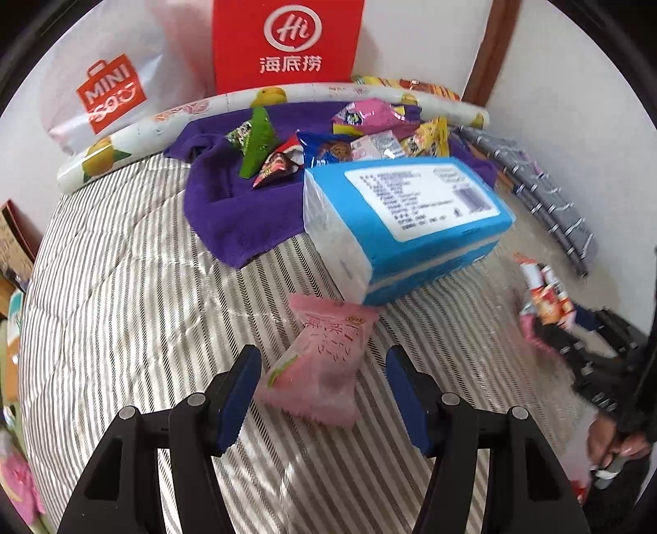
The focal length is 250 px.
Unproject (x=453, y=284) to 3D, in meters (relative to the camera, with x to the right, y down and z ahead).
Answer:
(0.105, 0.000, 0.186)

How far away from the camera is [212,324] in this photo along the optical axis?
15.1cm

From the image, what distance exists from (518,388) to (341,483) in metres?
0.151

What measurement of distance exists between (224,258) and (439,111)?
1.607 ft

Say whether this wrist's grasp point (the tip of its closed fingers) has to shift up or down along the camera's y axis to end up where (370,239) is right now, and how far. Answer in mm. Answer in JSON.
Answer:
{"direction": "up", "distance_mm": 58}

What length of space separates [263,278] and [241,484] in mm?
135

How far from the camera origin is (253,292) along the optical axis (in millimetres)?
166

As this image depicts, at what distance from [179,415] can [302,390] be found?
0.066 meters

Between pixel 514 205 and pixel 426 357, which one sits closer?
pixel 426 357

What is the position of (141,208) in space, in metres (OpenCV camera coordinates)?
(-0.188, -0.079, 0.201)

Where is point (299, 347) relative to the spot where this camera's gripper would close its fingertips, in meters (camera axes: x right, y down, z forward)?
(-0.012, -0.003, -0.004)

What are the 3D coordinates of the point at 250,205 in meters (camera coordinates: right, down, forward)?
(-0.049, -0.053, 0.157)

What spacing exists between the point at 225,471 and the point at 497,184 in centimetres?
47.1

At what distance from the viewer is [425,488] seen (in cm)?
10.6

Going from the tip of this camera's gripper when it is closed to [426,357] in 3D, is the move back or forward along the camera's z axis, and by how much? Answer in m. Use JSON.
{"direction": "forward", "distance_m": 0.021}

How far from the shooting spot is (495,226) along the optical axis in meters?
0.155

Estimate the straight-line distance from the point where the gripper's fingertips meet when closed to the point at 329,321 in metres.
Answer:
0.016

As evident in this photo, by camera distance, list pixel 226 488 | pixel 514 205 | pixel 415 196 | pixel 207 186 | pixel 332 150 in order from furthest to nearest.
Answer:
pixel 514 205 → pixel 332 150 → pixel 207 186 → pixel 415 196 → pixel 226 488

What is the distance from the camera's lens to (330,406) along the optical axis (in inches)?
4.62

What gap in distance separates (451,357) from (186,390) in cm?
17.2

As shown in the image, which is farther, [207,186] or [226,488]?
[207,186]

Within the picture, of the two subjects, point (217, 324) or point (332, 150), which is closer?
point (217, 324)

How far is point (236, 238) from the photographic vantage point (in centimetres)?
16.4

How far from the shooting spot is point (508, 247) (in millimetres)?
226

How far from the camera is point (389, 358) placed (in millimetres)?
110

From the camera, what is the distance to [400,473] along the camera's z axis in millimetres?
112

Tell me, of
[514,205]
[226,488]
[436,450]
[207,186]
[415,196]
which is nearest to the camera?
[436,450]
